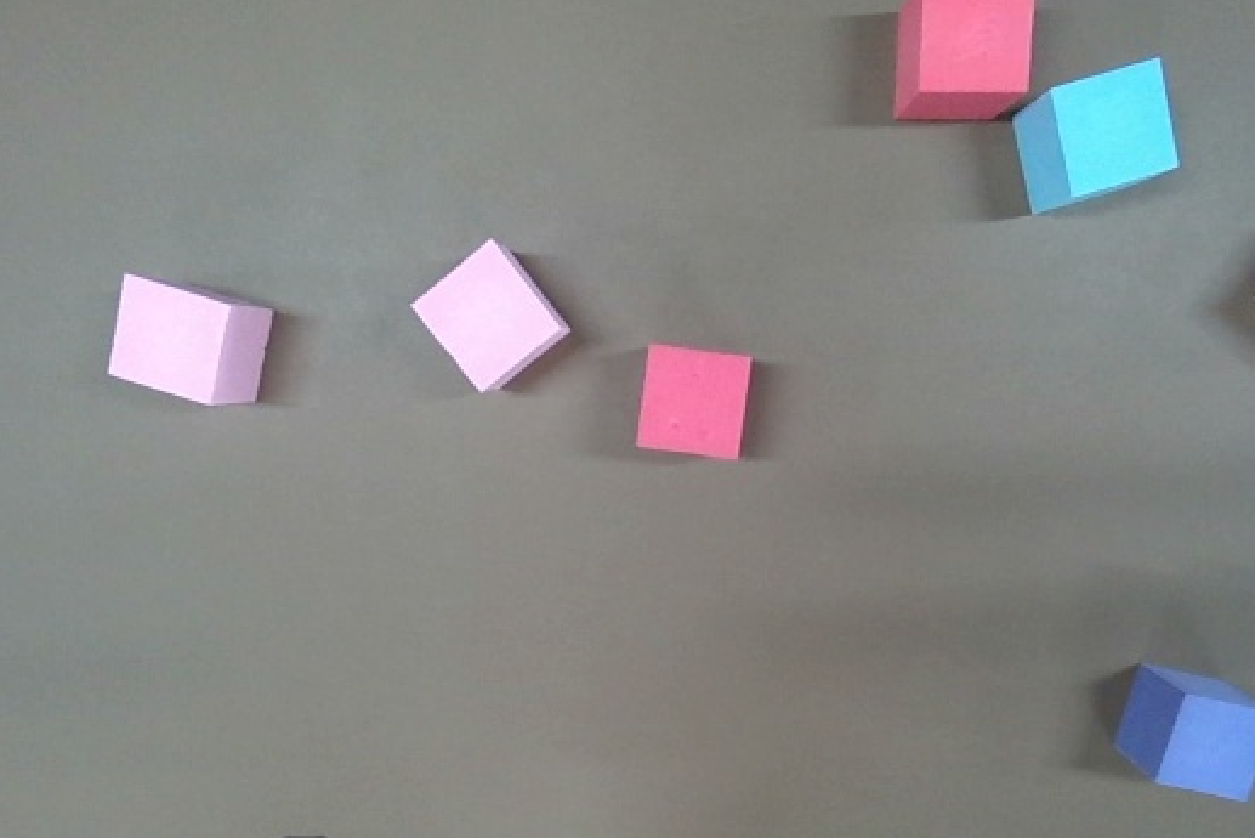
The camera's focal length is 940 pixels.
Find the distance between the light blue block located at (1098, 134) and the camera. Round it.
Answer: 20in
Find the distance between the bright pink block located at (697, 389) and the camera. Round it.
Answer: 21in
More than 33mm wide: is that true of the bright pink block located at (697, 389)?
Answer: Yep
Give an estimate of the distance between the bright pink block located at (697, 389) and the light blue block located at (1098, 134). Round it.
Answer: 10in
